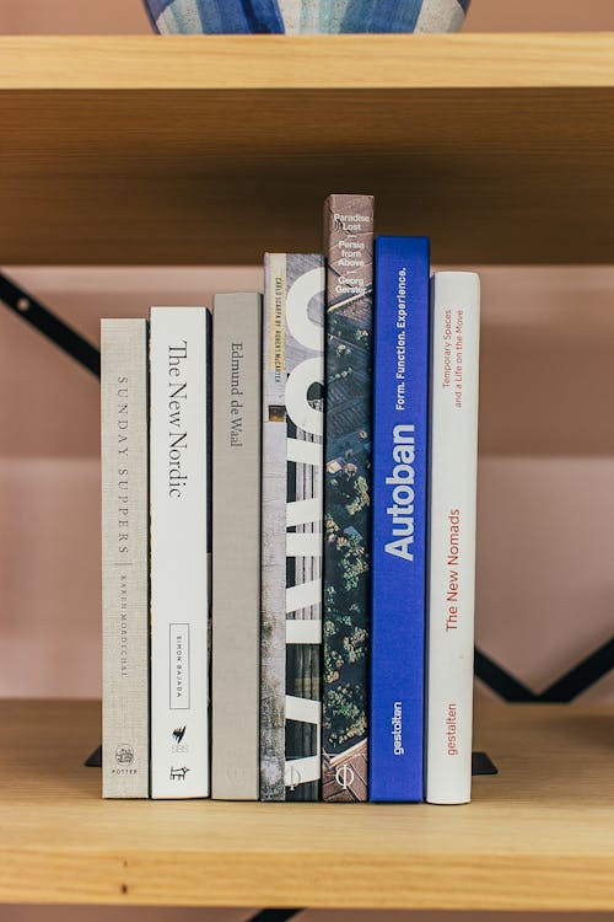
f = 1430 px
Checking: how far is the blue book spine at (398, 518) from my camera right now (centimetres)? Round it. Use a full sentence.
Along the camera's viewing axis, the blue book spine at (398, 518) is 70 cm out.
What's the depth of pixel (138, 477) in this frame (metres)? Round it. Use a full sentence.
The range from the camera to pixel (138, 477) is 0.71 m.
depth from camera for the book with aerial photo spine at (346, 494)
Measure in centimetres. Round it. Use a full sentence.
In this image, the depth of the book with aerial photo spine at (346, 494) is roughly 70 cm.
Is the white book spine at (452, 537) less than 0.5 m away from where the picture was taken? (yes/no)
no
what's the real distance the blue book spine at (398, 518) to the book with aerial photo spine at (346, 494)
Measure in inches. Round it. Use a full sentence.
As the crow flies, the blue book spine at (398, 518) to the book with aerial photo spine at (346, 494) is 1 in.
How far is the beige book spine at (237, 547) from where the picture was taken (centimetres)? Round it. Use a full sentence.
The beige book spine at (237, 547) lies at roughly 71 cm from the camera.
